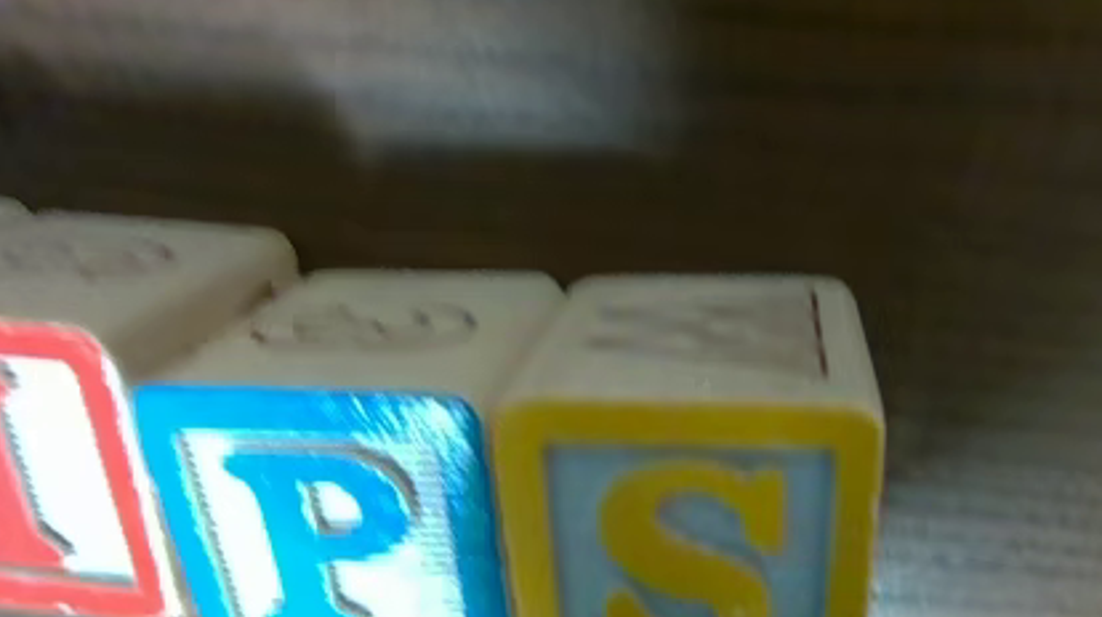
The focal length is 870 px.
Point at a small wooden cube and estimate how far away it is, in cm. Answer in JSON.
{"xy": [690, 410], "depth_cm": 6.2}
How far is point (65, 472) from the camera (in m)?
0.072
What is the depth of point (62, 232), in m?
0.086
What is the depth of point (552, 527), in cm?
6.7
